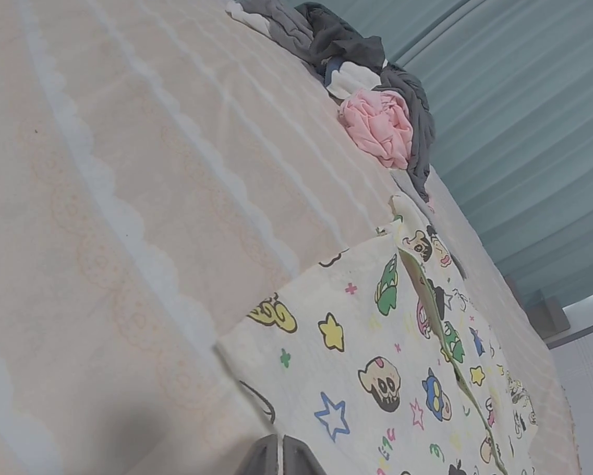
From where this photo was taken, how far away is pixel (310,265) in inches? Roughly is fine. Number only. 7
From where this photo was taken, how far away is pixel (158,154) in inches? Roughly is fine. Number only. 6
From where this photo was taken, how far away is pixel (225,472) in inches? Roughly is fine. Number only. 3
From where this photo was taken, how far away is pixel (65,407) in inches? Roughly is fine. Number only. 2
